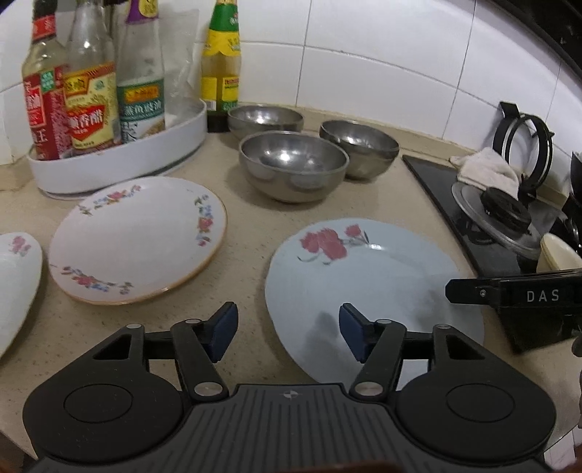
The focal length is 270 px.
So how far away from us is the point at (346,358) in this picture?

6.0 inches or so.

I want to know how far the point at (467,253) is from the point at (346,358).

~8.0 inches

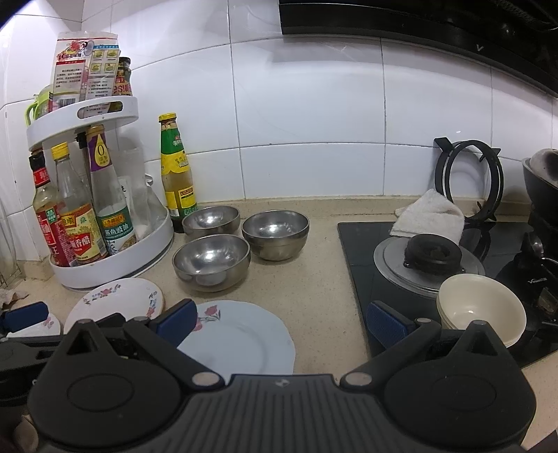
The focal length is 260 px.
So how far away from us is the point at (389,320) in this picture?

4.0 inches or so.

I want to know how far the point at (389,320) is from the point at (161,285).

~14.6 inches

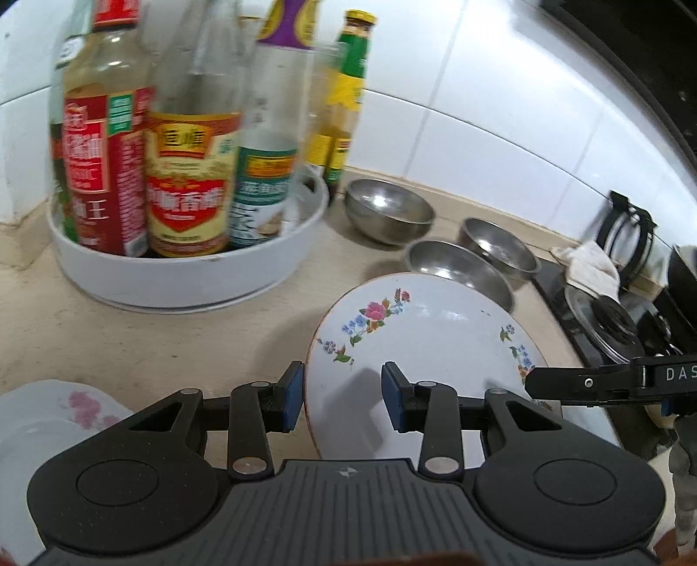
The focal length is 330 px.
So how far away from us is the point at (501,274) in this picture?

12.1 inches or so.

I want to know how far the point at (501,274) is from the point at (342,132).

~9.7 inches

